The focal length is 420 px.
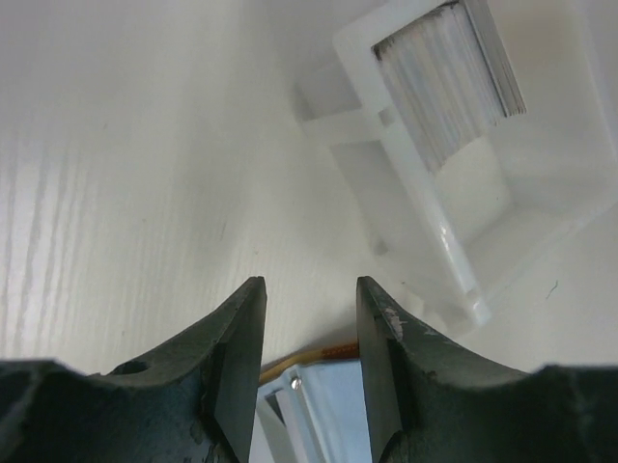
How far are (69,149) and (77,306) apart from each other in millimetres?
73

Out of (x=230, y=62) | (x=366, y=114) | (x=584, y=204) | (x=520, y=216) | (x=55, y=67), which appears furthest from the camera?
(x=520, y=216)

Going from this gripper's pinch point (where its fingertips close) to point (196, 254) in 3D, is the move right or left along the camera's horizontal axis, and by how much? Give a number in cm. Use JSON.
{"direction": "left", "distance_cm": 5.8}

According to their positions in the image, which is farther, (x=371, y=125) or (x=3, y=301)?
(x=3, y=301)

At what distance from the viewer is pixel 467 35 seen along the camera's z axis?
0.547 feet

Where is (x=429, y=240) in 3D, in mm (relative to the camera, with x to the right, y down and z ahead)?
(52, 4, 181)

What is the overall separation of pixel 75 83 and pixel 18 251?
0.079 meters

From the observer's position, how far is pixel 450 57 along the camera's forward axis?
168mm

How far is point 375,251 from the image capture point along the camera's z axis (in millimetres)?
253

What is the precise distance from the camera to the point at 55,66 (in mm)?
181

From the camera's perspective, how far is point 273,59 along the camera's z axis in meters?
0.214

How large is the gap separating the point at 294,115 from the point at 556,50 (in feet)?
0.436

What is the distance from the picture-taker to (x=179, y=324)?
0.712ft

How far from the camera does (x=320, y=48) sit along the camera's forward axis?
0.727 ft

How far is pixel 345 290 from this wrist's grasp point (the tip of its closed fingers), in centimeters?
10.4

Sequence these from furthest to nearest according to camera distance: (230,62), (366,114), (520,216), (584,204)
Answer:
(520,216), (584,204), (230,62), (366,114)

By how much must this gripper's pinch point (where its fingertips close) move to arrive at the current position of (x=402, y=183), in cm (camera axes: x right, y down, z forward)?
(3.9, -3.9, 2.5)

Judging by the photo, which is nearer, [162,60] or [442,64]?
[442,64]

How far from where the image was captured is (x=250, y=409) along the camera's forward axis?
108 millimetres

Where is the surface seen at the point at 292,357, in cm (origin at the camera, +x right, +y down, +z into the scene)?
(-1.0, 7.4, 24.4)

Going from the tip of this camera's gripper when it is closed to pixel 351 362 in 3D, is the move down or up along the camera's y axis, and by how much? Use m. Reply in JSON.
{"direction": "down", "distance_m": 0.058}

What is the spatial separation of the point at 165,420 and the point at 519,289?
1.003 ft

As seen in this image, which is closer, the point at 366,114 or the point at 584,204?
the point at 366,114

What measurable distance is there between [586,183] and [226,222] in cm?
20.0

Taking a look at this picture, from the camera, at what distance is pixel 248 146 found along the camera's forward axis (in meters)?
0.216

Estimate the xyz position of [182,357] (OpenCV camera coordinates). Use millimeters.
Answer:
(-24, 24, 79)

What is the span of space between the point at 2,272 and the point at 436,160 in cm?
19.6
